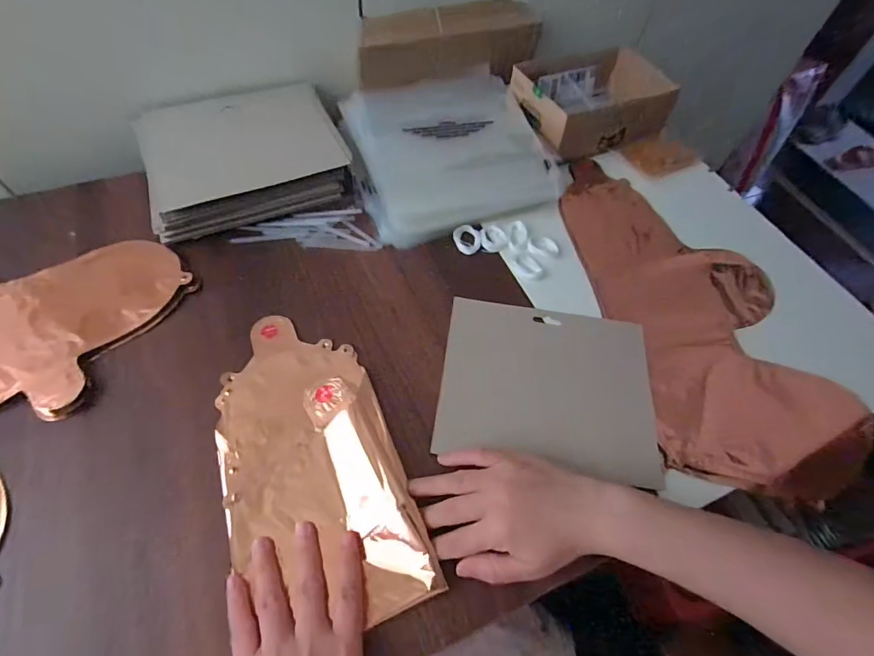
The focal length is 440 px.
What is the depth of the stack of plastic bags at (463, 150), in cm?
53.9
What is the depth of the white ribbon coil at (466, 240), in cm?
49.1
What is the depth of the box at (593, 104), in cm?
58.5
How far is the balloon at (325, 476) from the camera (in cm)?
35.6
